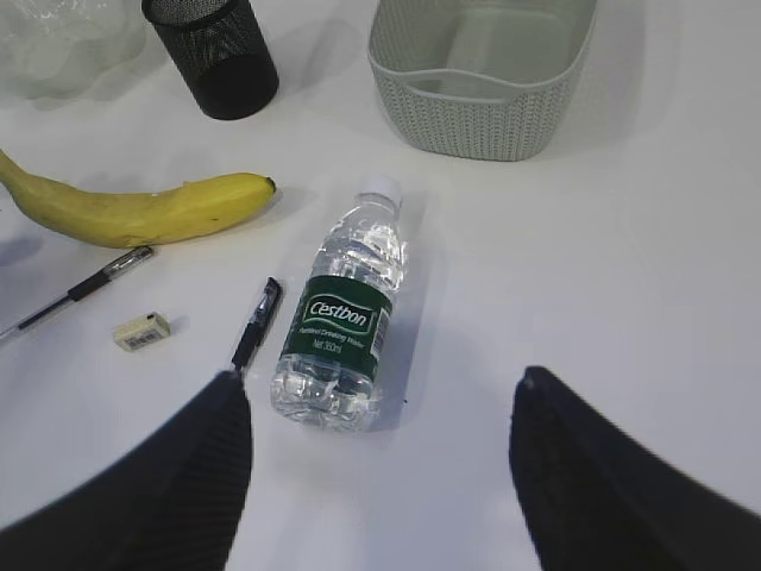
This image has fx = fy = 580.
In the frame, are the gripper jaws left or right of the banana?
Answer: right
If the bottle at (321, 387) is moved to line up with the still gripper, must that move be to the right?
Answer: yes
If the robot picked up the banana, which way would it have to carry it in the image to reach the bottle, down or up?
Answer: down
